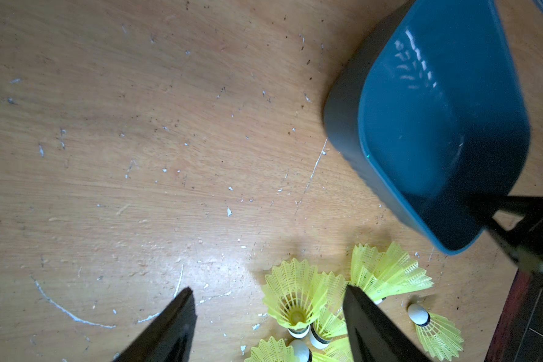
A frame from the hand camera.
In the left-right direction, the shuttlecock at <437, 333> is displaced from the claw by 28.3 cm right.
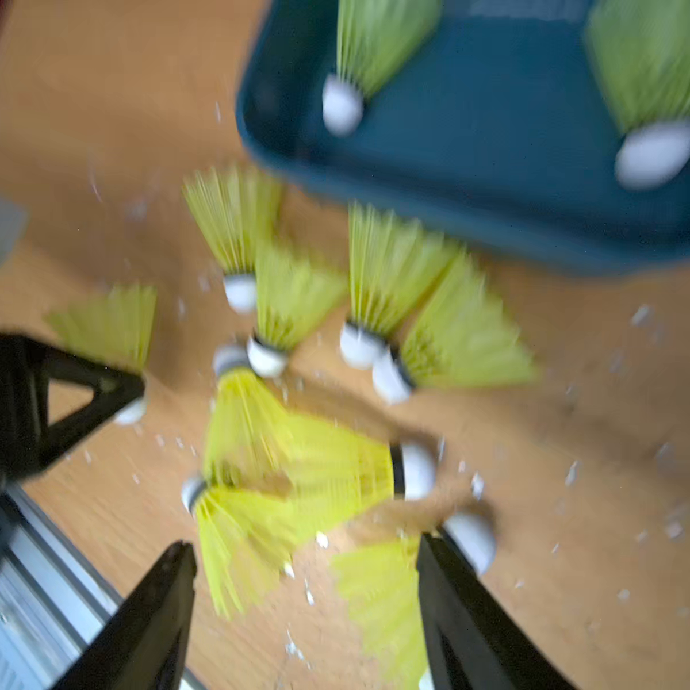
In the left-right direction, the shuttlecock at <663, 46> is displaced from the claw by 16.3 cm right.
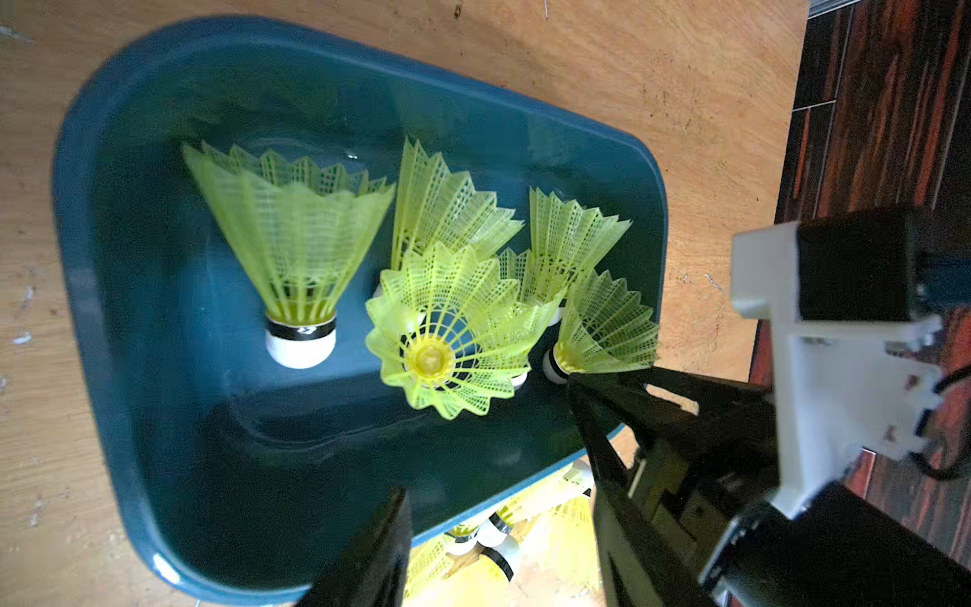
In the left-right direction, the shuttlecock at <298, 213> is displaced from the claw by 6.5 cm left.
